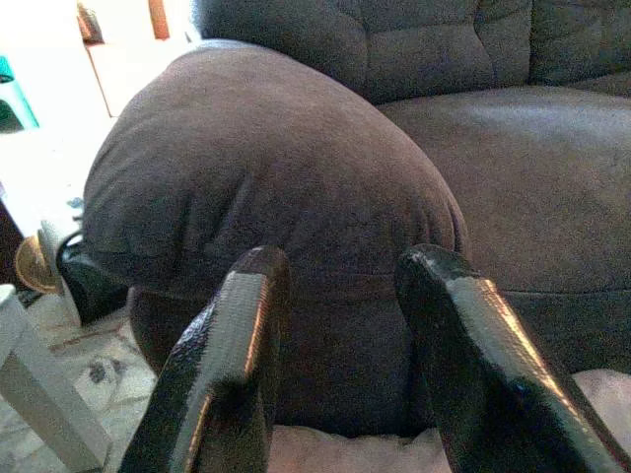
> What's the length of the vector from the spot at (207, 247) to the spot at (43, 386)? In cm, please. Round it. Format: JSON
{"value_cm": 46}
> Looking at this photo, what's the depth of the spot at (532, 248)? In cm, please. Round it. Format: JSON
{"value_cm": 36}
> What's the camera depth reading for the spot at (43, 386)? In cm, please. Round it. Format: JSON
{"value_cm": 52}
> Give me the range from the camera to the spot at (316, 44). In cm, please. Round it. Format: JSON
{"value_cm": 66}
> Determine the distance from the spot at (86, 325) to the spot at (381, 129). In cm, please. Round it. Format: JSON
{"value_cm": 87}
> How far does the spot at (316, 44) sit from the spot at (532, 248)? In cm, please. Round it. Format: JSON
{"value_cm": 49}
> How far is the spot at (381, 129) from where the picture was taken? In cm, please. Round it. Format: JSON
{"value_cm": 27}
> What's the z-distance of the spot at (595, 193) from the camera? In cm, please. Round it. Format: JSON
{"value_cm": 40}
